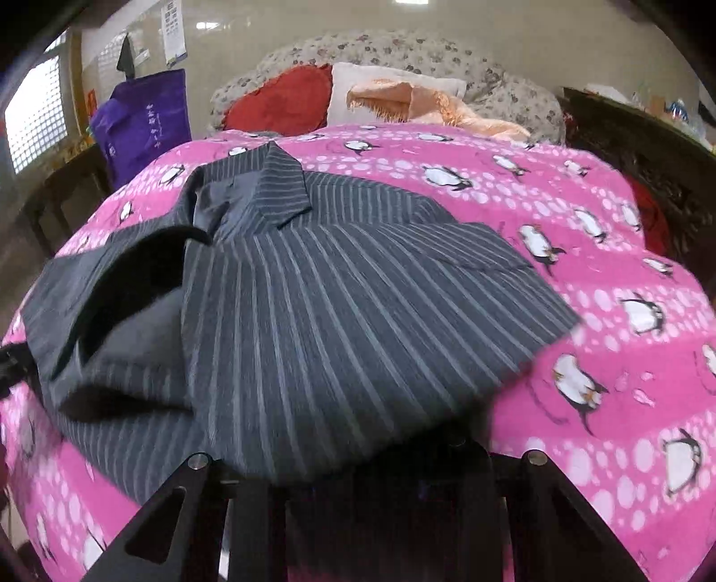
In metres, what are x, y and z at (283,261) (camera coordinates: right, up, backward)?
(-0.040, 0.030, -0.141)

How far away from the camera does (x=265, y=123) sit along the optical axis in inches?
26.29

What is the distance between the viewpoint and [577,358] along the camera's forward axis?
0.495ft

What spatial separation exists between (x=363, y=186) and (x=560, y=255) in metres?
0.190

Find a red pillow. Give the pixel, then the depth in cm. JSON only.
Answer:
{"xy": [281, 98], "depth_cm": 64.0}

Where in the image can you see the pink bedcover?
(603, 358)

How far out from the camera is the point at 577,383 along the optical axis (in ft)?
0.461

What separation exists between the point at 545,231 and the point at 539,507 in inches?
9.89

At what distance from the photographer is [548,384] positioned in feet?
0.476

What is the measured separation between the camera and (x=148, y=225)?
250mm

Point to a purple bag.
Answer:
[143,120]

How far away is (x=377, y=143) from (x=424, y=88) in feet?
1.201

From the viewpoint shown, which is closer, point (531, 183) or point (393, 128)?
point (531, 183)

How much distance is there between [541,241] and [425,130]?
280 mm

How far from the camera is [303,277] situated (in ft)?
0.426

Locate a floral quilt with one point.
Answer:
[505,85]

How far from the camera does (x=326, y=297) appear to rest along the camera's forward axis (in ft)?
0.392

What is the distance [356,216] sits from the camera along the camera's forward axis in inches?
7.86

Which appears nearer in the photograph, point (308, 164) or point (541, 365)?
point (541, 365)

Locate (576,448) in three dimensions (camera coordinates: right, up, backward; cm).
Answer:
(13.2, -8.0, -11.5)

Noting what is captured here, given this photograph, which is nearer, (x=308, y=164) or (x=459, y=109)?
(x=308, y=164)

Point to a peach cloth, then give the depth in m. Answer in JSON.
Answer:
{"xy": [402, 98], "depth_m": 0.509}
